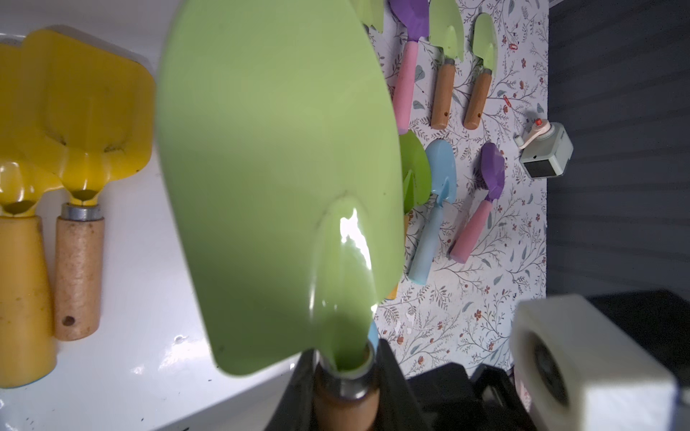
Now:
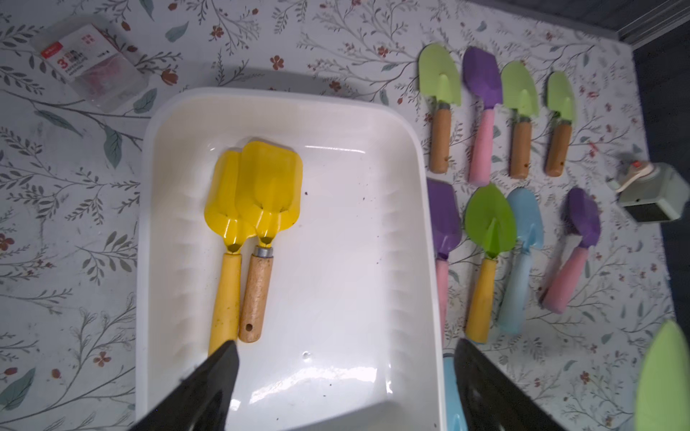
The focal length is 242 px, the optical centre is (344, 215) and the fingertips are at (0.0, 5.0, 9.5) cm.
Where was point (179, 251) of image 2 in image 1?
out of view
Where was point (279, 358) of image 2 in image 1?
[136, 349]
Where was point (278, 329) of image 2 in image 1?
[129, 312]
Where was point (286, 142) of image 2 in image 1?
[126, 45]
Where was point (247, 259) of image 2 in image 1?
[52, 224]
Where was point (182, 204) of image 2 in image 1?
out of view
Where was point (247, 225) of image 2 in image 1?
[39, 171]
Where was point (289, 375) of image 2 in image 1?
[156, 366]
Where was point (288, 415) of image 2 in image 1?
[158, 412]
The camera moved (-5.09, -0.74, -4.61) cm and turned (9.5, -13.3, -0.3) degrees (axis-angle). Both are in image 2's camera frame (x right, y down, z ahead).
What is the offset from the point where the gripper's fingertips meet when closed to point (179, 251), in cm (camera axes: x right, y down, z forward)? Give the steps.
In image 1: out of view, so can't triangulate
Depth ≈ 22.2 cm
Right of the camera = (x − centre x) × depth ÷ focal length = (179 − 344) × 22.2 ÷ 242 = -15.1 cm
Down from the camera = (y − centre y) × depth ÷ focal length = (251 − 215) × 22.2 ÷ 242 = 3.3 cm
Offset = (right, down, depth) − fingertips = (-15.1, 3.3, 22.2) − (0.0, 5.0, 9.5) = (-15.1, -1.7, 12.7) cm
Would closing now pinch that exact spot? no
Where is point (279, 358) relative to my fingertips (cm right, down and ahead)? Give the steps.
In image 1: (136, 349)
Lens distortion: small
Corrected for the turn = (136, 349) rotated by (-9.5, 13.3, 0.3) degrees = (203, 379)
Disparity in x = 203 − 279 = -76 px
Pixels from centre = 203 − 344 = -141 px
Depth = (focal length × move right − pixels from centre × move ahead) ÷ disparity = (242 × (-5.09) − (-141) × (-4.61)) ÷ (-76) = (-1231.78 − 650.01) ÷ (-76) = -1881.79 ÷ (-76) = 24.8 cm
Right of the camera ≈ -6.7 cm
Down from the camera ≈ 13.8 cm
Offset = (right, down, depth) − fingertips = (-6.7, 13.8, 24.8) − (0.0, 5.0, 9.5) = (-6.7, 8.8, 15.3) cm
Would closing now pinch that exact spot? no
